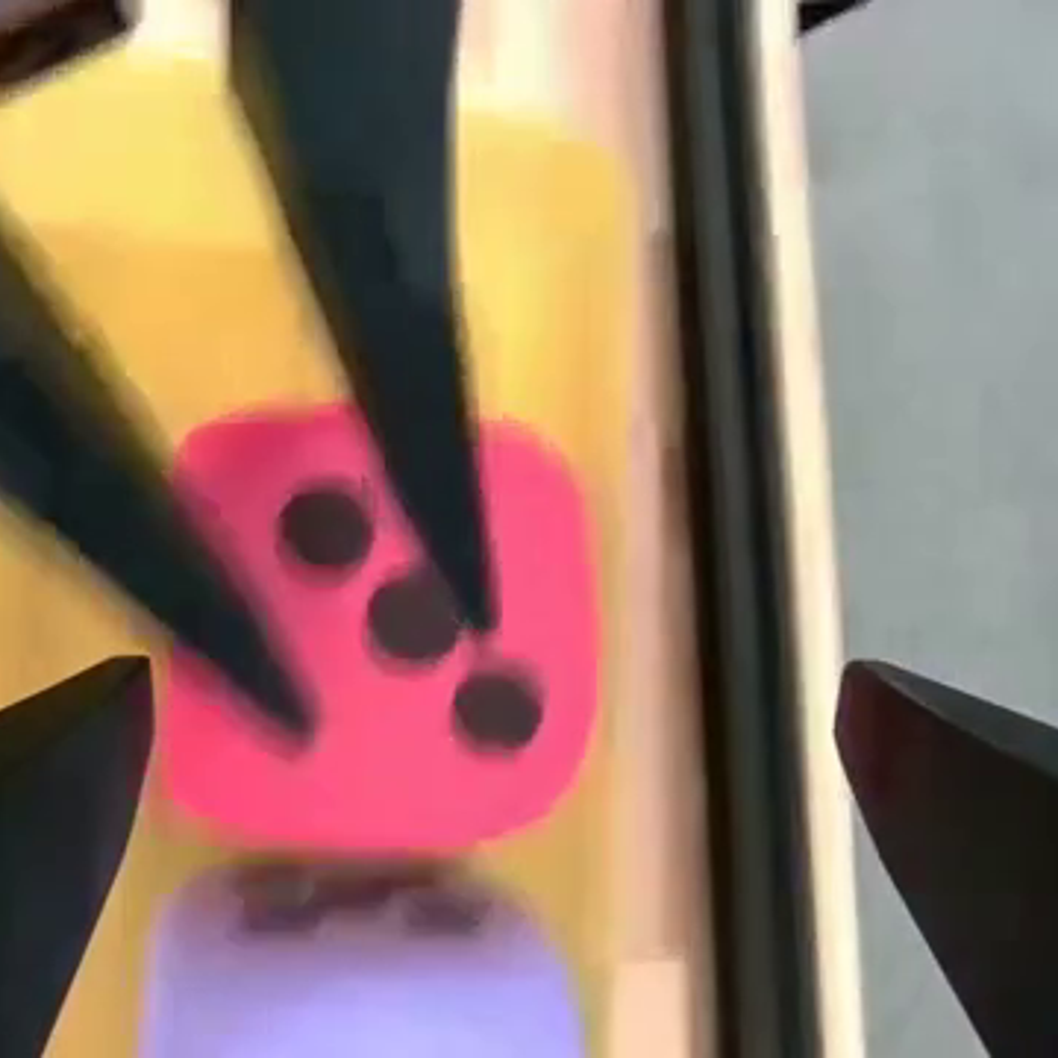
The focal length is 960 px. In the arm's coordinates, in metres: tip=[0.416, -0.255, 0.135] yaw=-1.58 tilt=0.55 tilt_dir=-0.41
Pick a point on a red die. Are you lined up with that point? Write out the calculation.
Red die: at (371, 636)
Going straight down, the gripper lands at: (396, 684)
Gap right in the image: about -0.004 m
Gap up in the image: about 0.008 m
Image right, in the arm's axes = (cos(yaw), sin(yaw)) = (cos(-1.58), sin(-1.58)) = (-0.009, -1.000)
Image up, in the arm's axes = (-sin(yaw), cos(yaw)) = (1.000, -0.009)
Move = gap right * image right + gap up * image up = -0.004 * (-0.009, -1.000) + 0.008 * (1.000, -0.009) = (0.008, 0.004) m
Goal = tip + move = (0.416, -0.255) + (0.008, 0.004) = (0.424, -0.251) m
Length of the move = sqrt(0.008^2 + 0.004^2) = 0.009 m
Lined up (within 0.02 m)? 0.009 < 0.02, so yes
